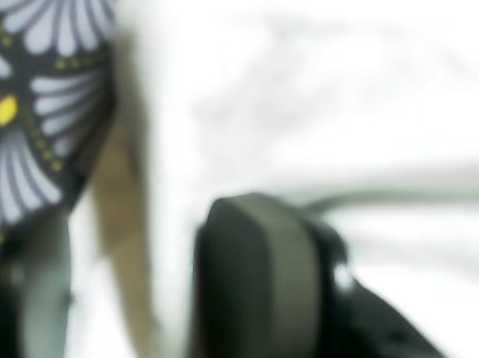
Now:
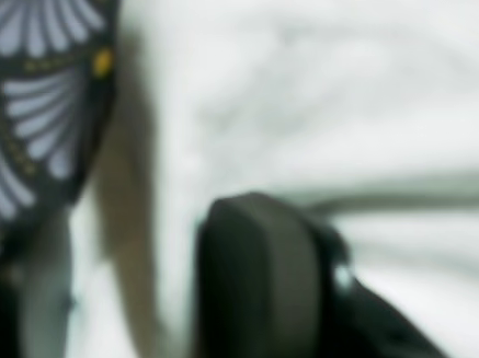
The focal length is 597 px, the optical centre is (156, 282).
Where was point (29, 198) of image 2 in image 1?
[54, 194]
